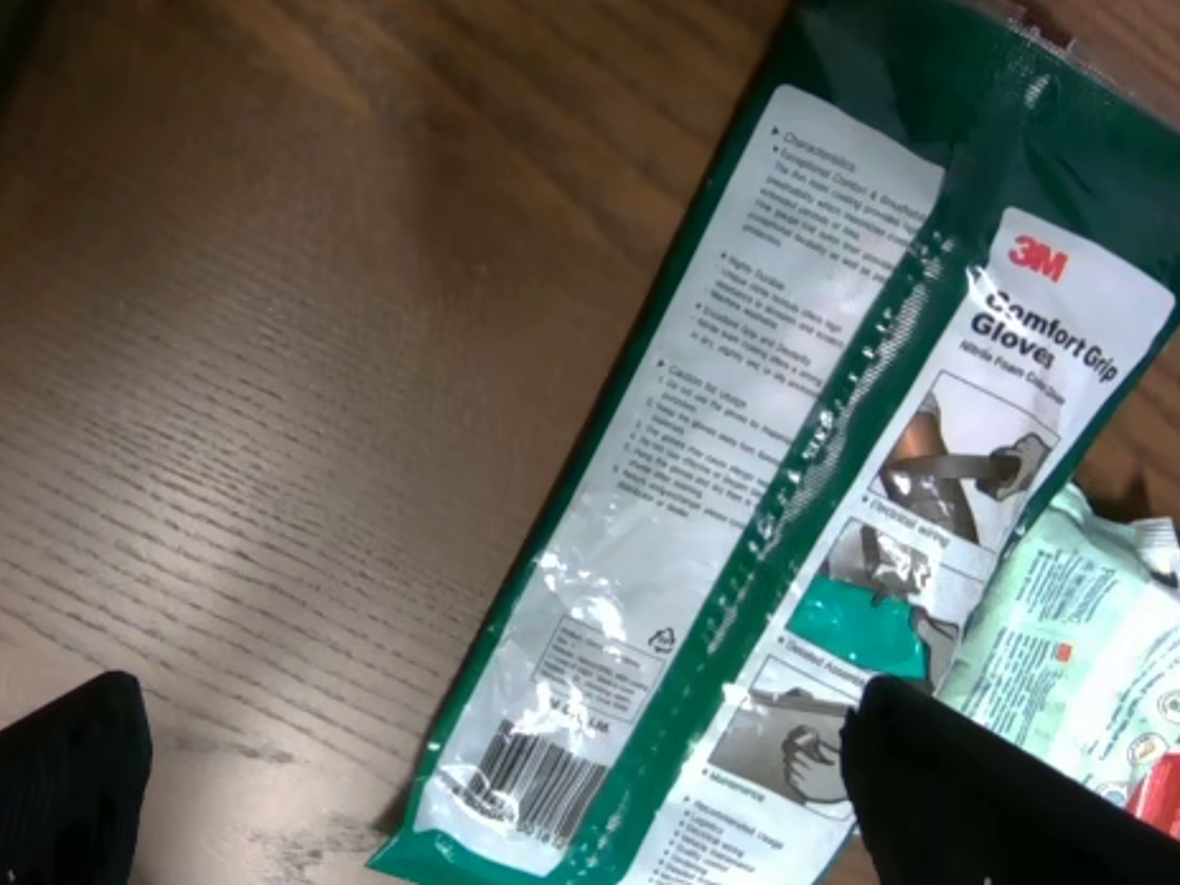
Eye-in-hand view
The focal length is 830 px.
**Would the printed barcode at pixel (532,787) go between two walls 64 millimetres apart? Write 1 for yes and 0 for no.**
1

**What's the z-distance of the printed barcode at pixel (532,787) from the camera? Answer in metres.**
I'd say 0.25 metres.

